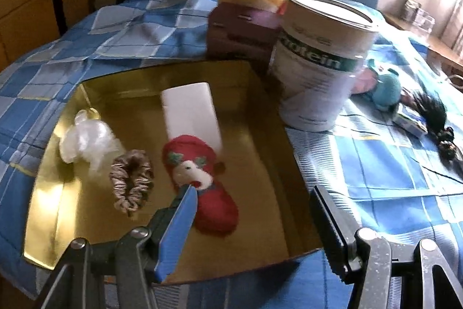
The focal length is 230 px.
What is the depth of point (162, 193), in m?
0.22
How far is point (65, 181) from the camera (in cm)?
20.4
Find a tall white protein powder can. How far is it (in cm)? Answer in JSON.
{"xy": [326, 37], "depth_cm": 21.7}
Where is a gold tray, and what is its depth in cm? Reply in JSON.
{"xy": [70, 204], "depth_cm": 18.8}
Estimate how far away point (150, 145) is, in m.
0.26
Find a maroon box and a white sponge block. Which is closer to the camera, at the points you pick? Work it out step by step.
Maroon box: pixel (243, 32), depth ≈ 29.2 cm
White sponge block: pixel (188, 105), depth ≈ 25.3 cm
Comparison: 25.3 < 29.2
Answer: white sponge block
